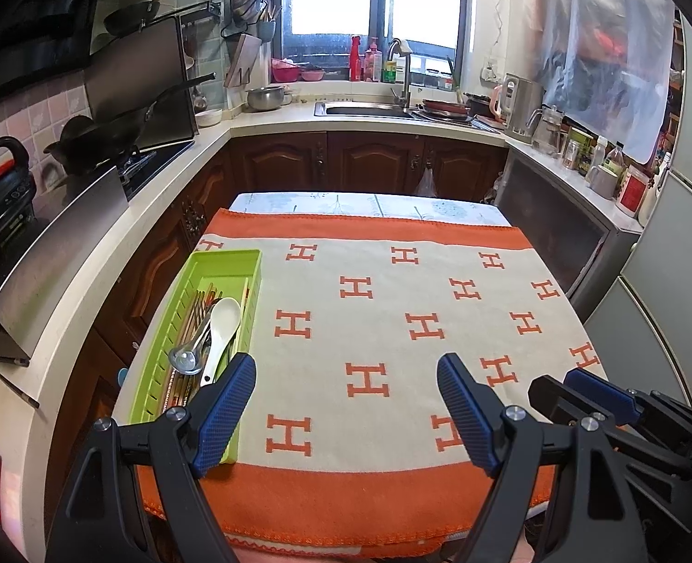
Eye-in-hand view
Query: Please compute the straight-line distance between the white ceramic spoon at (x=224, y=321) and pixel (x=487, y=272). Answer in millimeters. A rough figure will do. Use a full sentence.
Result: A string stretched from the white ceramic spoon at (x=224, y=321) to pixel (x=487, y=272) would measure 428 mm.
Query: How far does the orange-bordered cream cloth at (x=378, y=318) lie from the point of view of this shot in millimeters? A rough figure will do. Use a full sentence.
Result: The distance from the camera to the orange-bordered cream cloth at (x=378, y=318) is 376 mm.
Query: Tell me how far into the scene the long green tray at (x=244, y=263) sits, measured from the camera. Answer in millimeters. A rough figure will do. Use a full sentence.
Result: The camera sees the long green tray at (x=244, y=263) at a depth of 412 mm.
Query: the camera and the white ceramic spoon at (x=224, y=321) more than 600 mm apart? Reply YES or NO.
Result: NO.
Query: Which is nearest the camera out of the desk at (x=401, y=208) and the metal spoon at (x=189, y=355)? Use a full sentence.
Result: Checking the desk at (x=401, y=208) against the metal spoon at (x=189, y=355), the one with less depth is the metal spoon.
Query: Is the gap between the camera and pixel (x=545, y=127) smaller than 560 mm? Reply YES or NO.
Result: NO.
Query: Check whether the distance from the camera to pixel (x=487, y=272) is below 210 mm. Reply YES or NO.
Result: NO.
